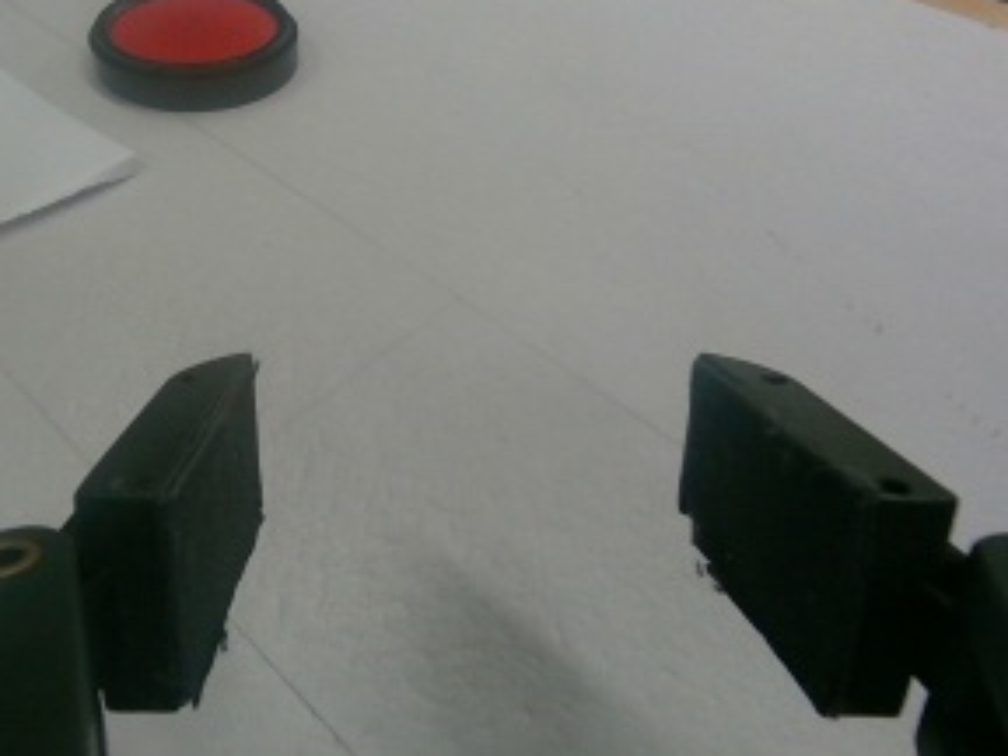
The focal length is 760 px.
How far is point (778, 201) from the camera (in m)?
0.227
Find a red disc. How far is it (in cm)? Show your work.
Position in the image: (197, 26)
Endpoints: (110, 29), (278, 29)
Span in pixels = 278 - 110 = 168 px
Physical span ~ 5.6 cm
Distance from the camera = focal length * physical span / span in pixels = 760 * 5.6 / 168 = 25.3 cm
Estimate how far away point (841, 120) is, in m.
0.260
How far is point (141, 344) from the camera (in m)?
0.176
